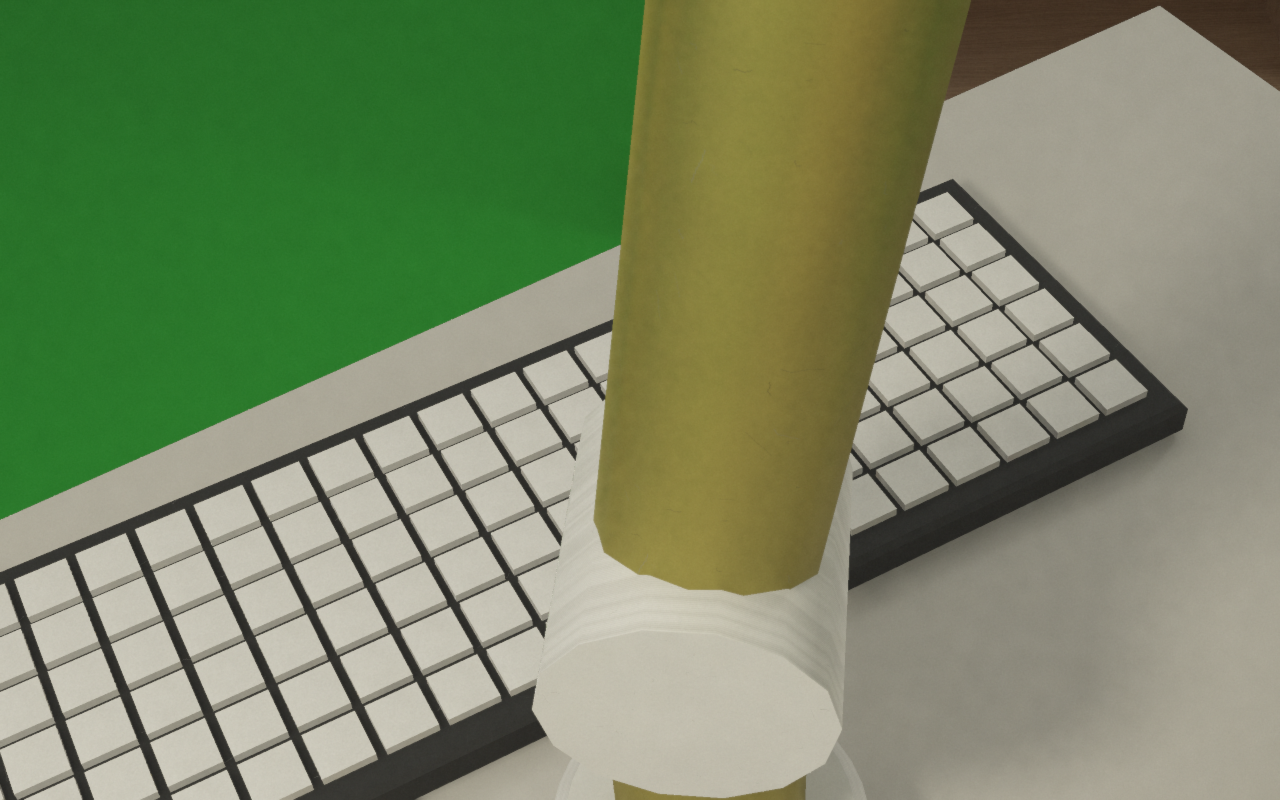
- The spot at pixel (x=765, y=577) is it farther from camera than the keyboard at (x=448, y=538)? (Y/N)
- N.
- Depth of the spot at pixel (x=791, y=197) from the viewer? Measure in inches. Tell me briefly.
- Around 10 in.
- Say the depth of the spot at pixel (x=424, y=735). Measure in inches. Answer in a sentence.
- It's roughly 20 in from the lens.
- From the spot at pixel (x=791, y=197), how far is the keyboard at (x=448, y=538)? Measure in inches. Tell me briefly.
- ~12 in
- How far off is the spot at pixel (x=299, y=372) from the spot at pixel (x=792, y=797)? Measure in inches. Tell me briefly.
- 51 in
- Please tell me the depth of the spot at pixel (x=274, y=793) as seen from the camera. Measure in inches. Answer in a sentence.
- I'd estimate 19 in.
